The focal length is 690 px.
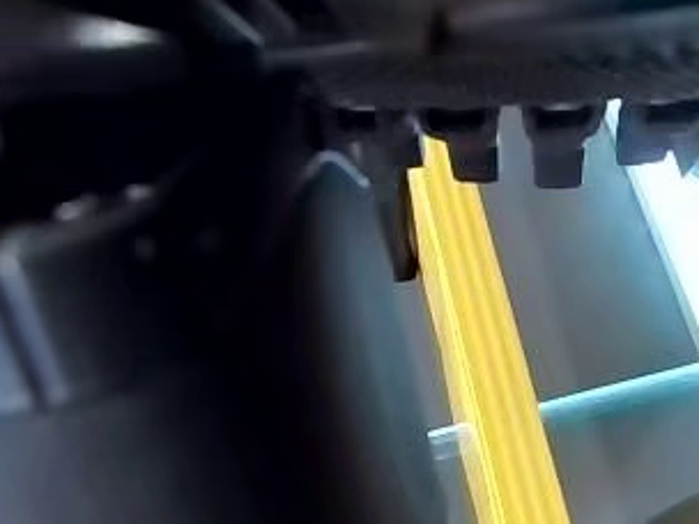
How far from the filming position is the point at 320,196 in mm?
63

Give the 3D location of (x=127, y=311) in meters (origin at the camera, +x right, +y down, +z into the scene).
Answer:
(-0.014, 0.003, 0.049)

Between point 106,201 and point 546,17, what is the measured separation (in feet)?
0.121

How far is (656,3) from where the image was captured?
53mm

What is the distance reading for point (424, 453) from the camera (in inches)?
3.02

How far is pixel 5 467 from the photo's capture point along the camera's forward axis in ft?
0.169

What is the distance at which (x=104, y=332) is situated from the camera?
4.9 centimetres

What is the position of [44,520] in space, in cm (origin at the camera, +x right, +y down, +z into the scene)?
(-2.1, 1.8, 5.2)

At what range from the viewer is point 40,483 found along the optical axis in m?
0.051

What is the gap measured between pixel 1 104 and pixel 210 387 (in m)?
0.030

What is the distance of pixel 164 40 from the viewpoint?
0.189ft

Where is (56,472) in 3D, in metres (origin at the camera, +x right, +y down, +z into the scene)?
(-0.020, 0.014, 0.051)

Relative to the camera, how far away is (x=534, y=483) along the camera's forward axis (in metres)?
0.497

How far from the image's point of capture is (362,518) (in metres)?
0.062
